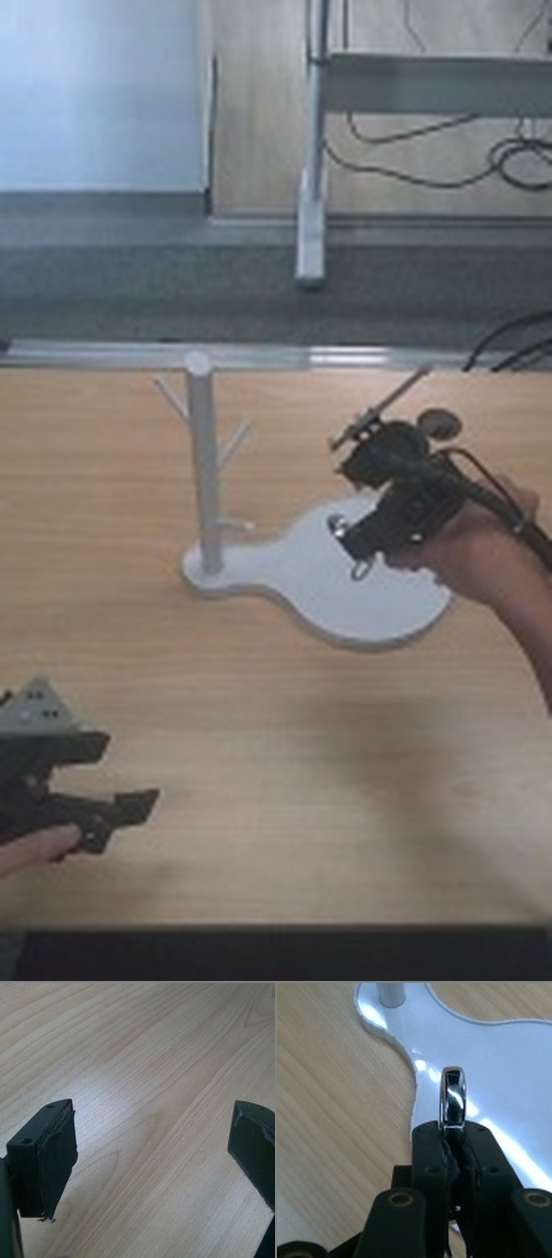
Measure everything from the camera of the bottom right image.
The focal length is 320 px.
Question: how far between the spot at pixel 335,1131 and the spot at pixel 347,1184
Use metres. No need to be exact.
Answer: 0.04

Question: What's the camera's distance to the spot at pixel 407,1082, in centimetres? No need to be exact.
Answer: 25

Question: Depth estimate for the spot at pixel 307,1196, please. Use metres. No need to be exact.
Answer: 0.23

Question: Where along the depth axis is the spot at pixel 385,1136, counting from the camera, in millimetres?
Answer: 239

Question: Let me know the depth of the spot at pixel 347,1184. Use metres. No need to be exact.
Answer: 0.23

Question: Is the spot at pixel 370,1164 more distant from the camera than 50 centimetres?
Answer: No.

